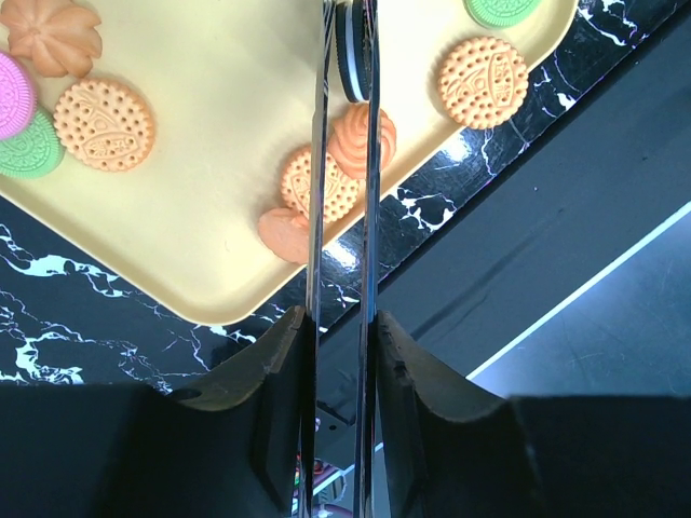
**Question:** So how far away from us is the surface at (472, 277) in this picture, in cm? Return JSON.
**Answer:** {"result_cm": 31}

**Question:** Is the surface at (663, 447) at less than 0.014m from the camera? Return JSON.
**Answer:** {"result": false}

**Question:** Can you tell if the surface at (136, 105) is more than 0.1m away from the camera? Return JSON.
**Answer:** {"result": true}

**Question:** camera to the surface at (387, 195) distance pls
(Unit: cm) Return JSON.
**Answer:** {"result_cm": 26}

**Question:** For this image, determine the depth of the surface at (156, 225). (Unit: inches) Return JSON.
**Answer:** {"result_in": 10}

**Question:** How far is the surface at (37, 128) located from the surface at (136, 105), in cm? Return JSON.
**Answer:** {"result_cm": 5}

